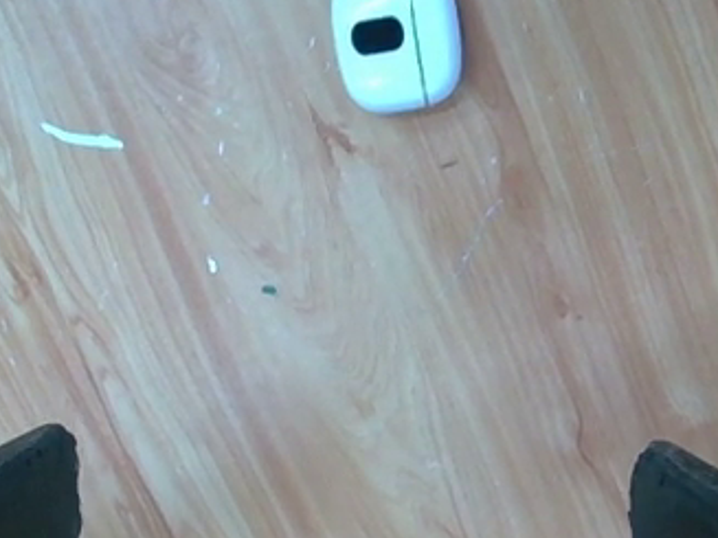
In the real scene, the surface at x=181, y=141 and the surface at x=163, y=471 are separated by 0.14m, point to point.
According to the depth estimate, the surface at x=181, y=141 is 0.38m from the camera.
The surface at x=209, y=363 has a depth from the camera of 0.39m.
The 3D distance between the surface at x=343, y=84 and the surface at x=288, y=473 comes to 0.16m.
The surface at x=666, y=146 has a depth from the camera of 0.36m.
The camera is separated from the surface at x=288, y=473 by 0.40m.
